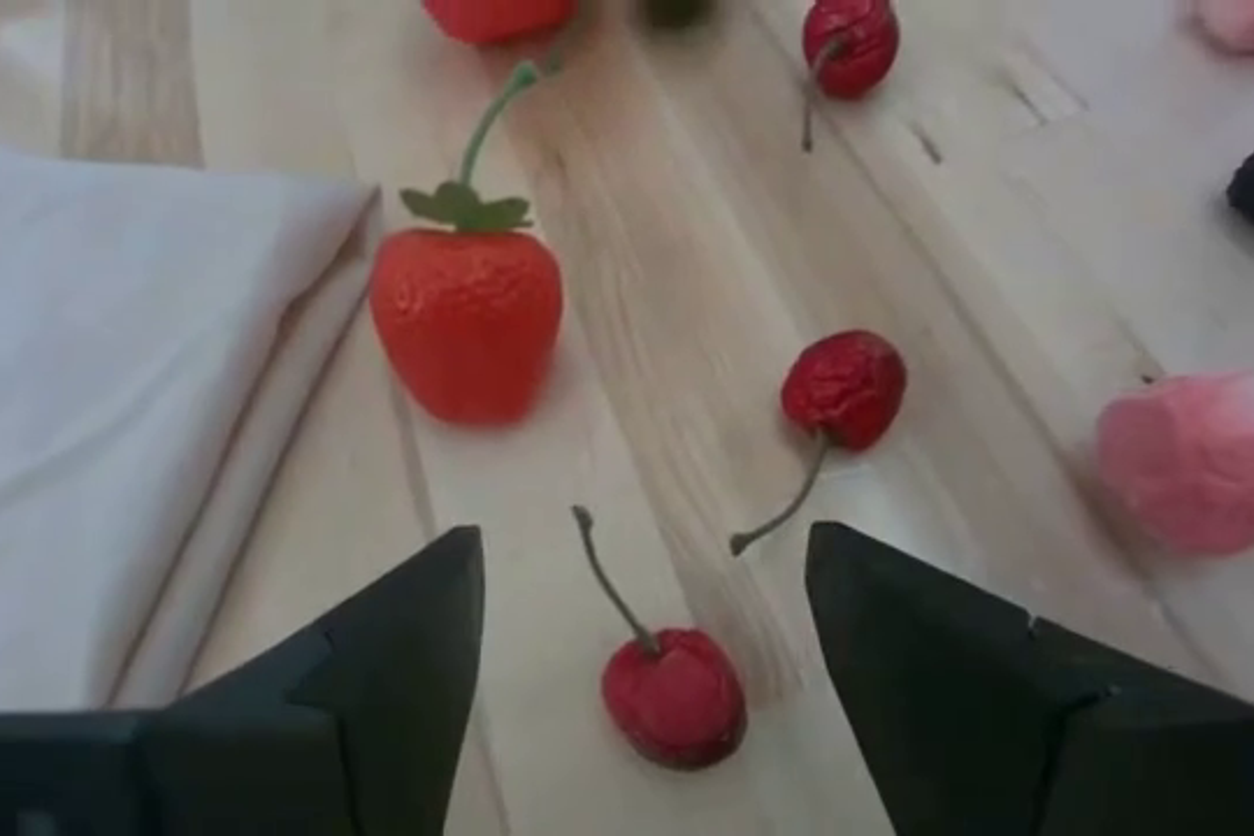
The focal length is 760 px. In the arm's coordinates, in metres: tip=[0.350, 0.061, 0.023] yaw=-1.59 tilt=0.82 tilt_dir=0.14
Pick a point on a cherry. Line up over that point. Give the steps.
Cherry: at (672, 693)
Going straight down, the gripper lands at: (665, 604)
Gap right in the image ≈ 0.001 m
Gap up in the image ≈ -0.017 m
Image right, in the arm's axes = (cos(yaw), sin(yaw)) = (cos(-1.59), sin(-1.59)) = (-0.019, -1.000)
Image up, in the arm's axes = (-sin(yaw), cos(yaw)) = (1.000, -0.019)
Move = gap right × image right + gap up × image up = 0.001 × (-0.019, -1.000) + (-0.017) × (1.000, -0.019) = (-0.017, -0.001) m
New position = tip + move = (0.350, 0.061) + (-0.017, -0.001) = (0.333, 0.060) m
Distance to move = √((-0.017)² + (-0.001)²) = 0.017 m
Already lined up (within 0.02 m)? 0.017 < 0.02, so yes
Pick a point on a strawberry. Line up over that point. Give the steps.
Strawberry: at (467, 314)
Going straight down, the gripper lands at: (665, 604)
Gap right in the image ≈ -0.033 m
Gap up in the image ≈ 0.048 m
Image right, in the arm's axes = (cos(yaw), sin(yaw)) = (cos(-1.59), sin(-1.59)) = (-0.019, -1.000)
Image up, in the arm's axes = (-sin(yaw), cos(yaw)) = (1.000, -0.019)
Move = gap right × image right + gap up × image up = -0.033 × (-0.019, -1.000) + 0.048 × (1.000, -0.019) = (0.049, 0.032) m
New position = tip + move = (0.350, 0.061) + (0.049, 0.032) = (0.399, 0.093) m
Distance to move = √(0.049² + 0.032²) = 0.059 m
Already lined up (within 0.02 m)? 0.059 ≥ 0.02, so no
